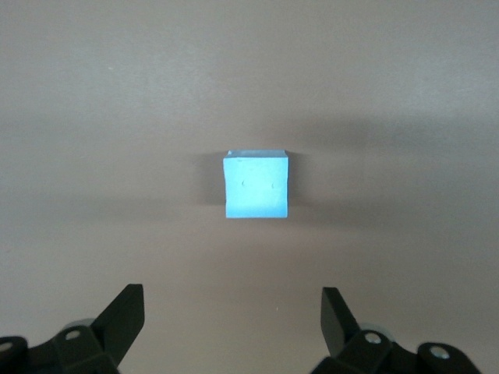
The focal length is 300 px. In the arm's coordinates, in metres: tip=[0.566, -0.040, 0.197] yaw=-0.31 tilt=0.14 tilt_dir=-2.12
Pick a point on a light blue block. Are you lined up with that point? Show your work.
Light blue block: at (255, 174)
Spot straight below the gripper: (248, 205)
Error right in the image ≈ 0.010 m
Error up in the image ≈ 0.047 m
Image right, in the arm's axes = (cos(yaw), sin(yaw)) = (cos(-0.31), sin(-0.31)) = (0.952, -0.305)
Image up, in the arm's axes = (-sin(yaw), cos(yaw)) = (0.305, 0.952)
Move = error right · image right + error up · image up = 0.010 · (0.952, -0.305) + 0.047 · (0.305, 0.952) = (0.024, 0.042) m
Target = tip + move = (0.566, -0.040) + (0.024, 0.042) = (0.590, 0.002) m
Length of the move = √(0.024² + 0.042²) = 0.048 m
Lined up (within 0.02 m)? 0.048 ≥ 0.02, so no
